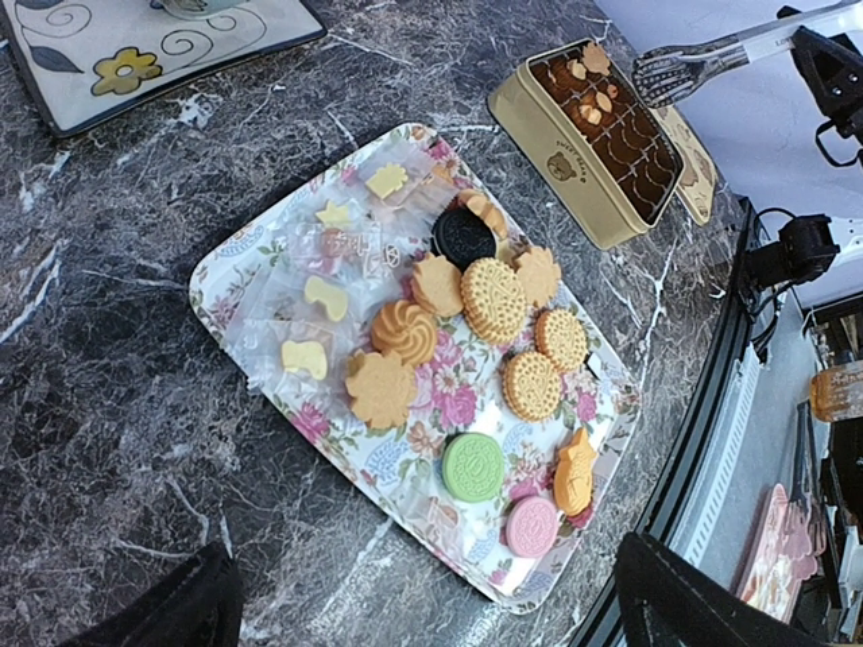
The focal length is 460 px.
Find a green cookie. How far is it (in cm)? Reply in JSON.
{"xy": [475, 457], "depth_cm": 27.1}
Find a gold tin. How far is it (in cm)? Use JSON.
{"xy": [612, 165], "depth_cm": 36.7}
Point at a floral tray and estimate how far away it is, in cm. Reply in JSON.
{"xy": [394, 464], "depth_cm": 25.5}
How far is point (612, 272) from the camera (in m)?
0.41
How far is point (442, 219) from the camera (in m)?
0.30
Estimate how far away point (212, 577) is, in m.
0.08
